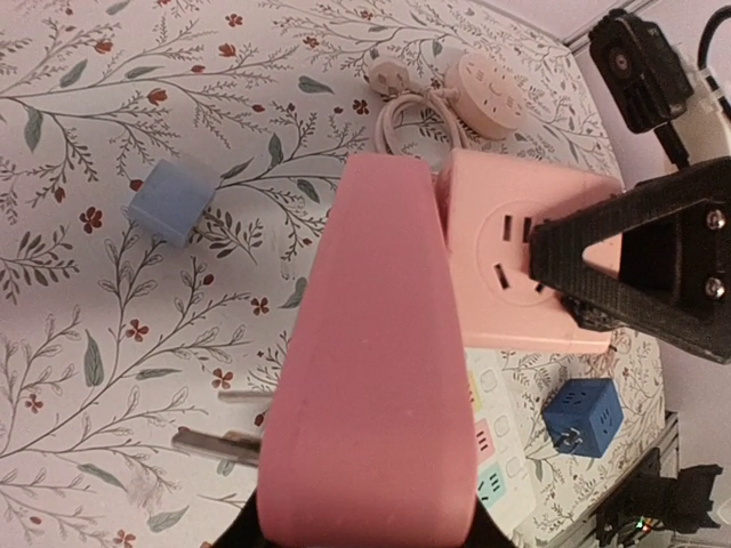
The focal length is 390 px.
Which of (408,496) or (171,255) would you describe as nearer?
(408,496)

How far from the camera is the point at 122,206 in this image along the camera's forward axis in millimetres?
222

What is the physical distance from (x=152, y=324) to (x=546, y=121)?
1.672ft

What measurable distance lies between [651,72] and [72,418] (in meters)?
0.35

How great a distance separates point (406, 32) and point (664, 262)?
0.38 m

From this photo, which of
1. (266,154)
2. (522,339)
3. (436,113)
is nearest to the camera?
(522,339)

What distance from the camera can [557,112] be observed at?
48.6 cm

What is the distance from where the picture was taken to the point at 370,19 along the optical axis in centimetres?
35.7

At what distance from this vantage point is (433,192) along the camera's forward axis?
4.69 inches

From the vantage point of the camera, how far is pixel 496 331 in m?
0.11

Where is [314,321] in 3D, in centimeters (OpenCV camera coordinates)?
(-0.9, 0.9, 6.9)

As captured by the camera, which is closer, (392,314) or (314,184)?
(392,314)

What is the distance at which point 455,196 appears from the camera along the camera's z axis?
0.357 ft

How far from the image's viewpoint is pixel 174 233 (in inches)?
8.37

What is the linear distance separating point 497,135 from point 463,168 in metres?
0.32

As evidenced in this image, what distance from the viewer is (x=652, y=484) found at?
37.5cm

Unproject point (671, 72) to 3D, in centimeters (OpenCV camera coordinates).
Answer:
(12.6, -8.0, 11.0)
